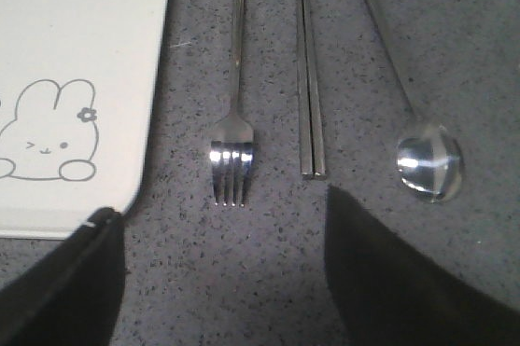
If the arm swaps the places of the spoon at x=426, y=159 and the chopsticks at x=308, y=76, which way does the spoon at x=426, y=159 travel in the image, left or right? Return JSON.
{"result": "left"}
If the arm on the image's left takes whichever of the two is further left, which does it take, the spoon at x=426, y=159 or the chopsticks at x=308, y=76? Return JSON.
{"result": "the chopsticks"}
